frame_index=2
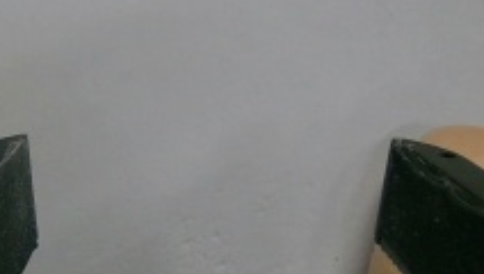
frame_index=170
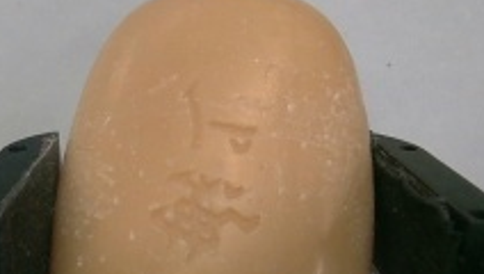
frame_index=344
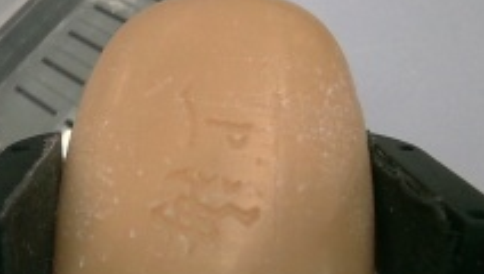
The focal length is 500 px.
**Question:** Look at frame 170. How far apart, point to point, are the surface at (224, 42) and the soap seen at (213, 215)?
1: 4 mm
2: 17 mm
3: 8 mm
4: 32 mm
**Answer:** 4: 32 mm

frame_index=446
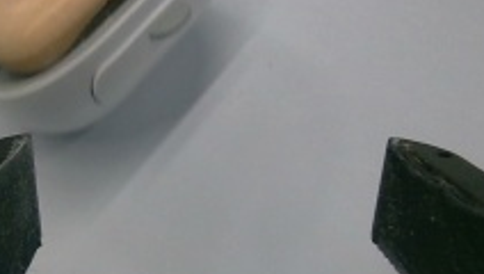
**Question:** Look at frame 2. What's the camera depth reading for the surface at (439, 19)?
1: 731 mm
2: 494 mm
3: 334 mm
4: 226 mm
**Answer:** 4: 226 mm

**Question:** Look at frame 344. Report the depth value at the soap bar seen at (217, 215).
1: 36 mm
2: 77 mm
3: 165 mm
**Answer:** 2: 77 mm

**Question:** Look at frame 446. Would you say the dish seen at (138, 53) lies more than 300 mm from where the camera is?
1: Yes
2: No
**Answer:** 2: No

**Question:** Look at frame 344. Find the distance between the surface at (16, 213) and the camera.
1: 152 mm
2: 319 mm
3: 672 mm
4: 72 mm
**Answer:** 4: 72 mm

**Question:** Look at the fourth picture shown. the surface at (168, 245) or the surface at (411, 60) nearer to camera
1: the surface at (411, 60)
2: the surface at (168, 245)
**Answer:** 2: the surface at (168, 245)

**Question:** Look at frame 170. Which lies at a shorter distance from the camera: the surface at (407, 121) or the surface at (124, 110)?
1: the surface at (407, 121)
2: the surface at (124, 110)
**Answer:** 2: the surface at (124, 110)

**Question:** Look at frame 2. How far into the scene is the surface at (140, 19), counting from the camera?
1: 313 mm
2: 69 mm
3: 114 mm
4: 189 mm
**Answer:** 4: 189 mm

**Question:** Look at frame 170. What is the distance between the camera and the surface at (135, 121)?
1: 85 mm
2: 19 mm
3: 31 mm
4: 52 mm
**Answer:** 1: 85 mm

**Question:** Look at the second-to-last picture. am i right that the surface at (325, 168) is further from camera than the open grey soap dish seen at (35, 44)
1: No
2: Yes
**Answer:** 1: No

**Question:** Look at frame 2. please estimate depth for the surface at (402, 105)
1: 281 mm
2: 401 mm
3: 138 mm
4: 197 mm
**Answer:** 4: 197 mm

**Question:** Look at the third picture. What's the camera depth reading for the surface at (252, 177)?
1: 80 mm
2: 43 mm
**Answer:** 1: 80 mm

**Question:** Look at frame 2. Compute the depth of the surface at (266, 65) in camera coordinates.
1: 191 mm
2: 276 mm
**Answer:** 1: 191 mm

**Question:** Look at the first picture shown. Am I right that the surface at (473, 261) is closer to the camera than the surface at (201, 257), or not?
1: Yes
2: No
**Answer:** 1: Yes

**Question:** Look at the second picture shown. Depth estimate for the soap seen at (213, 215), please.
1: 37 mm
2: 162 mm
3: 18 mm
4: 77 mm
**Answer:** 4: 77 mm

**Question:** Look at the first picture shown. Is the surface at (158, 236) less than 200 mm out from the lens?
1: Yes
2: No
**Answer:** 1: Yes

